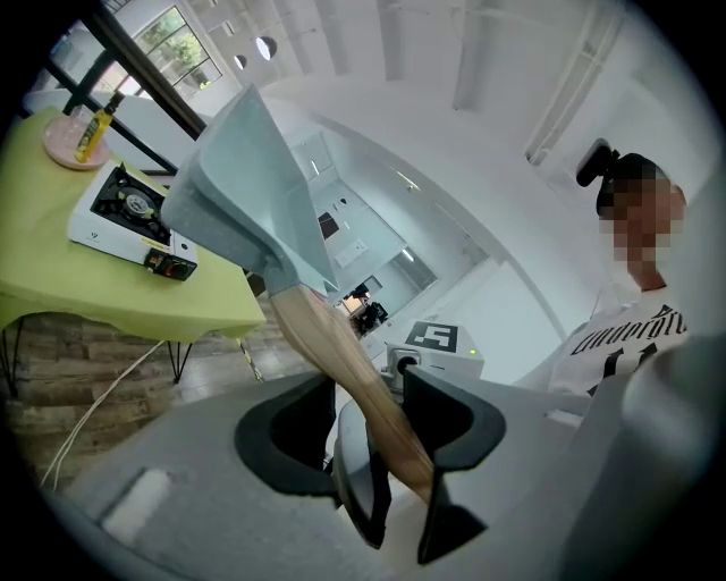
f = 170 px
Depth reading at pixel <395, 283>?
A) 7.11 meters B) 10.37 meters

A

Find the depth of pixel <497, 216>.
A) 1.64 meters B) 1.16 meters

B

For this image, determine the depth of pixel <501, 338>.
A) 1.07 meters B) 0.56 meters C) 2.05 meters D) 3.90 meters

A

Now determine: pixel <248, 356> or pixel <359, 255>, which is farther from the camera?
A) pixel <359, 255> B) pixel <248, 356>

A

